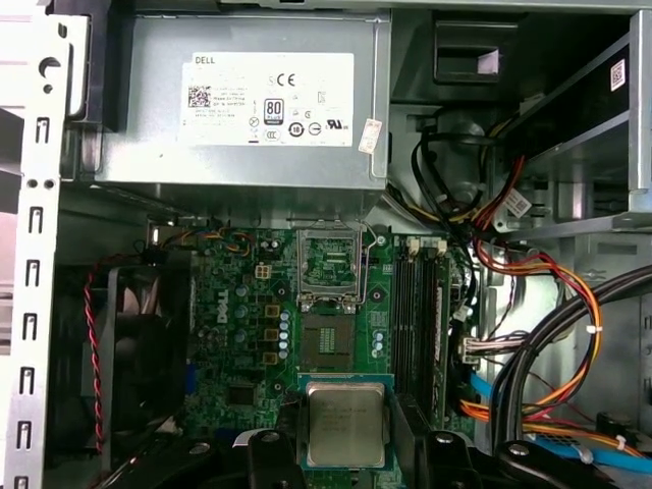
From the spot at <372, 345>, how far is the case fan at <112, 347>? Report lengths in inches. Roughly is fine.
8 in

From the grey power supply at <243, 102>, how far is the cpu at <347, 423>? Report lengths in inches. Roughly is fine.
6 in

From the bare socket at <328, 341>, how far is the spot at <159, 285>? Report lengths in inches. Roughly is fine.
5 in

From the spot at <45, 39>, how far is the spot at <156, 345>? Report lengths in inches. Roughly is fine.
6 in

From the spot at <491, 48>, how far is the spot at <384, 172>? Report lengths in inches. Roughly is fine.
3 in

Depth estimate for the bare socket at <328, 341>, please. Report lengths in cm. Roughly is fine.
32 cm

